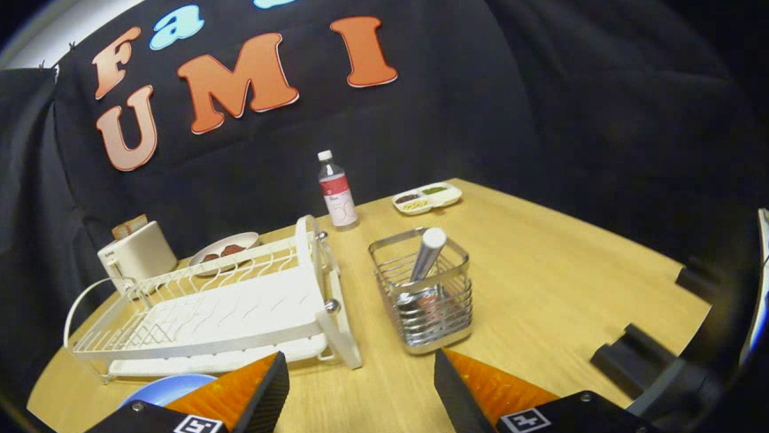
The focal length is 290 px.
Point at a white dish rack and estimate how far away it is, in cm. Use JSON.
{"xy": [224, 311], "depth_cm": 41.7}
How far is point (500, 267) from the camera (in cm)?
35.0
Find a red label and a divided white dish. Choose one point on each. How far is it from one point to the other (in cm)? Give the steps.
Red label: pixel (338, 187), depth ≈ 59.5 cm
Divided white dish: pixel (427, 197), depth ≈ 61.9 cm
Offset across the image ≈ 19.6 cm
Depth offset = 61.9 - 59.5 = 2.4 cm
Total distance = sqrt(offset across the image^2 + depth offset^2) = sqrt(19.6^2 + 2.4^2) = 19.7 cm
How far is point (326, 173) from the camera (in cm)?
59.4
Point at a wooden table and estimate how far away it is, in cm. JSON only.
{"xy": [551, 289], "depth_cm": 27.7}
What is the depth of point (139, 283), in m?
0.46
